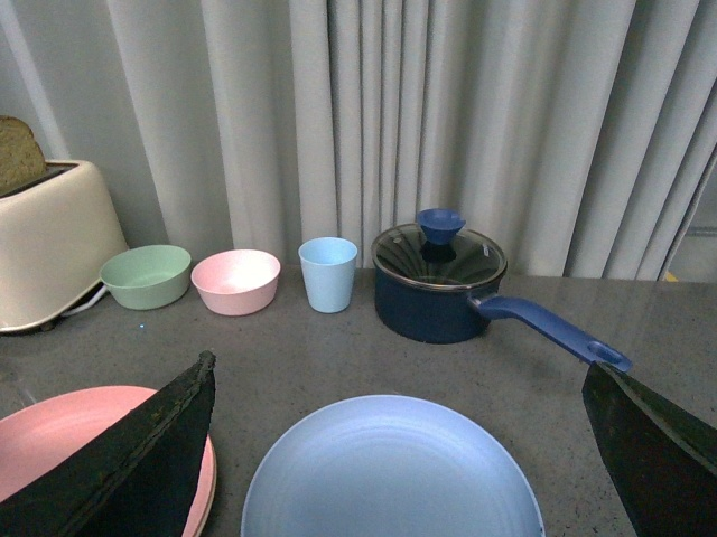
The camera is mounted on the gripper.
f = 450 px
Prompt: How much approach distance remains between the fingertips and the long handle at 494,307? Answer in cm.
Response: 31.6

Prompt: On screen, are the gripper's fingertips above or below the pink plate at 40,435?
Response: Above.

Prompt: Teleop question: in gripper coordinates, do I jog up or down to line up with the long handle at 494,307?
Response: down

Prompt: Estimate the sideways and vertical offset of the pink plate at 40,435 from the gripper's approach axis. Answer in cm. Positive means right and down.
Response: [-29.2, 25.2]

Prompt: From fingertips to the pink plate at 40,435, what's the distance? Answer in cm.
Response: 43.1

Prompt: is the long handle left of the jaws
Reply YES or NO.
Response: NO.

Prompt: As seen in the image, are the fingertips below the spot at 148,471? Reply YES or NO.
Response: NO.

